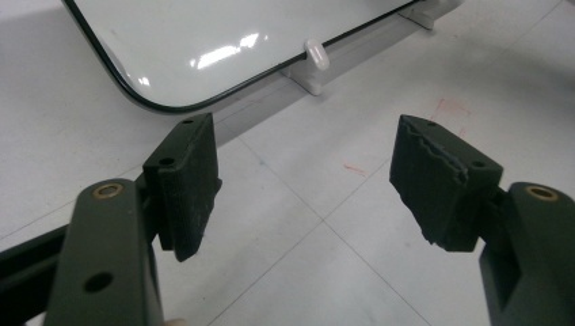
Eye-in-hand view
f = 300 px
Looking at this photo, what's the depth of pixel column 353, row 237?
0.159 m
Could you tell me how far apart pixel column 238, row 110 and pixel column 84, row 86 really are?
0.106 m
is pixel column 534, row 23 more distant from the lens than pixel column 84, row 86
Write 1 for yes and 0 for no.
1
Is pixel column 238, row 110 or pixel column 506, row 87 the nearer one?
Pixel column 238, row 110
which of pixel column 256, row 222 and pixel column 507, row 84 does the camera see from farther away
Pixel column 507, row 84
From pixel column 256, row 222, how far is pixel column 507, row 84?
0.262 m
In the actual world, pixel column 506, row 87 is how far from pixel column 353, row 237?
0.219 m
